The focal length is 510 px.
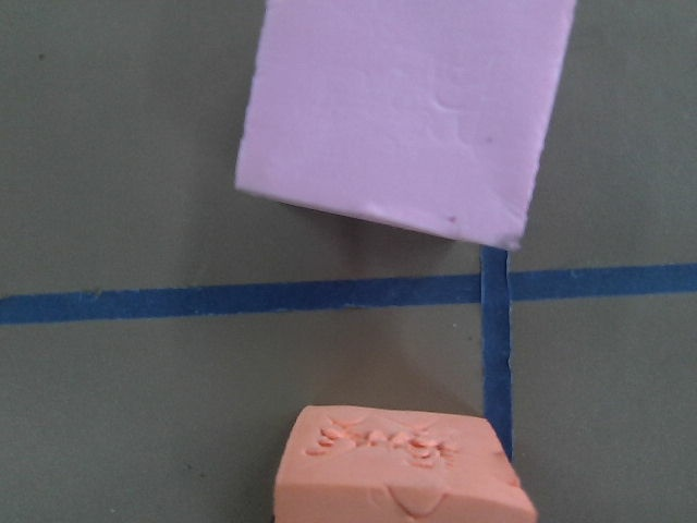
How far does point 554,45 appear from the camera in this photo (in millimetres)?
104

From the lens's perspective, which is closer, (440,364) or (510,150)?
(510,150)

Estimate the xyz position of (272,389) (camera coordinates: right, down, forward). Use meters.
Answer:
(-0.026, 0.042, 0.170)

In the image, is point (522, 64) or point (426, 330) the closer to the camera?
point (522, 64)

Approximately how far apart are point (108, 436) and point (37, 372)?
3.2 centimetres

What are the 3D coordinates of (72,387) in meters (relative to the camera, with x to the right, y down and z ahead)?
(-0.092, 0.041, 0.168)

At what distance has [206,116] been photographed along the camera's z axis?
0.162 metres

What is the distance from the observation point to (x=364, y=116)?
105mm

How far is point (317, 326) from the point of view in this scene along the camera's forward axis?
0.168 metres

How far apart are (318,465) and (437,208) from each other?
0.221ft

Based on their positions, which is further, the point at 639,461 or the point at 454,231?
the point at 639,461

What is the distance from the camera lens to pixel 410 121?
0.344 feet

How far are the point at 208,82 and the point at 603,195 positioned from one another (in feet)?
0.437

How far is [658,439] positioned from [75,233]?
0.680ft

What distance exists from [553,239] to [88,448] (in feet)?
0.559

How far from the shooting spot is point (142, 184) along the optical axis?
164 millimetres

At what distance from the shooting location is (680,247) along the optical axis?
0.551 ft

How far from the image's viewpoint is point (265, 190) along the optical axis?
0.347 ft

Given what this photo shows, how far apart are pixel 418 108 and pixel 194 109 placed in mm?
88

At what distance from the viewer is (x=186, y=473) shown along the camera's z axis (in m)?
0.171

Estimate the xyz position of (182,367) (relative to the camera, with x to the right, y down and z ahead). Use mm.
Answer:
(-55, 34, 168)
